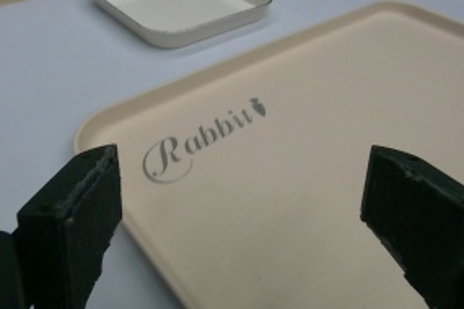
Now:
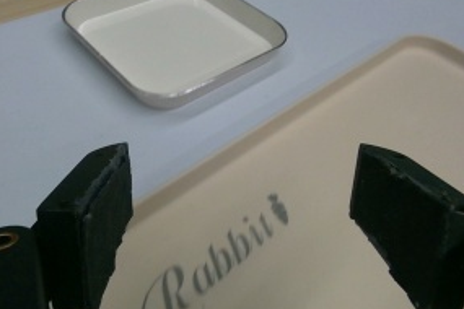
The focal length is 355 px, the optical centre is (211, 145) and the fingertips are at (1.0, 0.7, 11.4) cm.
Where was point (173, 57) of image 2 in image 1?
[177, 16]
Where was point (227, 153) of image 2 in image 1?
[216, 68]
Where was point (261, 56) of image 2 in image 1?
[251, 10]
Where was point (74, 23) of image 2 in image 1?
out of view
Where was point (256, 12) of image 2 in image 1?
out of view
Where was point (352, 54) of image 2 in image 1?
[332, 16]
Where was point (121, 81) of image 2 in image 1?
[133, 28]
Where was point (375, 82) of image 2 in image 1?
[350, 33]
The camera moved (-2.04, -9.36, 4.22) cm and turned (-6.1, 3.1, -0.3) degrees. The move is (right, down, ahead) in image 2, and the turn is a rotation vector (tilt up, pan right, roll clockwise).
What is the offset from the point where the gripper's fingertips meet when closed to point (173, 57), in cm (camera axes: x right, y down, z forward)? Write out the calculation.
In image 1: (177, 16)
Lens distortion: small
Corrected for the turn = (177, 16) rotated by (6.1, -3.1, 0.3) degrees = (156, -30)
Parallax in y = -30 - 57 = -87 px
Pixels from centre = -30 - 145 = -175 px
Depth = (focal length * move down - pixels from centre * move ahead) / parallax = (355 * (-9.36) - (-175) * 4.22) / (-87) = (-3322.8 - (-738.5)) / (-87) = -2584.3 / (-87) = 29.7 cm
Right of the camera = (x - centre x) * depth / focal length = (173 - 211) * 29.7 / 355 = -3.2 cm
Down from the camera = (y - centre y) * depth / focal length = (57 - 145) * 29.7 / 355 = -7.4 cm
Offset = (right, down, depth) - fingertips = (-3.2, -7.4, 29.7) - (1.0, 0.7, 11.4) = (-4.2, -8.1, 18.3) cm
Between the fingers? no
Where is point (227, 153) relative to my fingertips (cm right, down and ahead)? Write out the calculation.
In image 1: (216, 68)
Lens distortion: small
Corrected for the turn = (216, 68) rotated by (6.1, -3.1, 0.3) degrees = (197, 27)
Parallax in y = 27 - 153 = -126 px
Pixels from centre = 27 - 145 = -118 px
Depth = (focal length * move down - pixels from centre * move ahead) / parallax = (355 * (-9.36) - (-118) * 4.22) / (-126) = (-3322.8 - (-497.96)) / (-126) = -2824.84 / (-126) = 22.4 cm
Right of the camera = (x - centre x) * depth / focal length = (227 - 211) * 22.4 / 355 = 1.0 cm
Down from the camera = (y - centre y) * depth / focal length = (153 - 145) * 22.4 / 355 = 0.5 cm
Offset = (right, down, depth) - fingertips = (1.0, 0.5, 22.4) - (1.0, 0.7, 11.4) = (0.0, -0.2, 11.0) cm
Between the fingers? no
